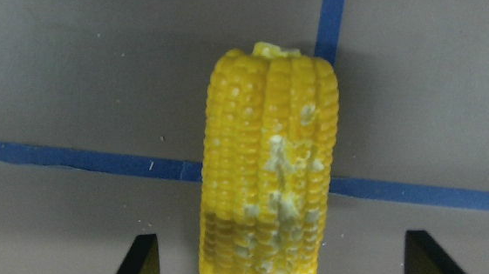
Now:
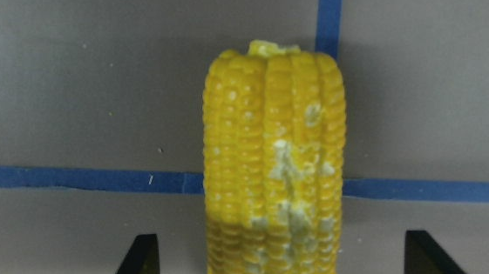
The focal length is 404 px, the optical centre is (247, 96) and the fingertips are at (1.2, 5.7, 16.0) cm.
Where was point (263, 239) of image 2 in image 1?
[254, 225]
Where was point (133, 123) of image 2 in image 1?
[139, 112]
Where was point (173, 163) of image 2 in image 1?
[173, 151]
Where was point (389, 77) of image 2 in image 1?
[381, 85]
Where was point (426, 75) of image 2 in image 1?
[416, 85]
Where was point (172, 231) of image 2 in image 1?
[168, 215]
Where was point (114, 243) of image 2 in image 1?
[112, 222]
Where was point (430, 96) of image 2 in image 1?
[418, 105]
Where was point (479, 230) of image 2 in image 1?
[455, 233]
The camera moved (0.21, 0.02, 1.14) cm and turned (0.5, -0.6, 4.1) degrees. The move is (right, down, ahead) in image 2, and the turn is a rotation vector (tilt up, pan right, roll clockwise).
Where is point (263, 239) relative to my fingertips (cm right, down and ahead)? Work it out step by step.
In image 1: (254, 225)
Lens distortion: small
With the camera's turn undone = (254, 225) rotated by (-0.5, 0.6, -4.1) degrees = (268, 228)
Disparity in y = 228 − 239 = -11 px
Pixels from centre = 228 − 96 = 132 px
Depth = (focal length × move down − pixels from centre × move ahead) ÷ disparity = (404 × 0.02 − 132 × 1.14) ÷ (-11) = (8.08 − 150.48) ÷ (-11) = -142.4 ÷ (-11) = 12.9 cm
Right of the camera = (x − centre x) × depth ÷ focal length = (263 − 247) × 12.9 ÷ 404 = 0.5 cm
Down from the camera = (y − centre y) × depth ÷ focal length = (239 − 96) × 12.9 ÷ 404 = 4.6 cm
From the fingertips = (right, down, depth) − fingertips = (0.5, 4.6, 12.9) − (1.2, 5.7, 16.0) = (-0.7, -1.1, -3.1) cm
Between the fingers? maybe
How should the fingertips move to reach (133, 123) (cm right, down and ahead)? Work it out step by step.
In image 1: (139, 112)
Lens distortion: small
With the camera's turn undone = (139, 112) rotated by (-0.5, 0.6, -4.1) degrees = (145, 123)
Disparity in x = 145 − 133 = 12 px
Pixels from centre = 145 − 247 = -102 px
Depth = (focal length × move right − pixels from centre × move ahead) ÷ disparity = (404 × 0.21 − (-102) × 1.14) ÷ 12 = (84.84 − (-116.28)) ÷ 12 = 201.12 ÷ 12 = 16.8 cm
Right of the camera = (x − centre x) × depth ÷ focal length = (133 − 247) × 16.8 ÷ 404 = -4.7 cm
Down from the camera = (y − centre y) × depth ÷ focal length = (123 − 96) × 16.8 ÷ 404 = 1.1 cm
From the fingertips = (right, down, depth) − fingertips = (-4.7, 1.1, 16.8) − (1.2, 5.7, 16.0) = (-5.9, -4.6, 0.8) cm
Between the fingers? no
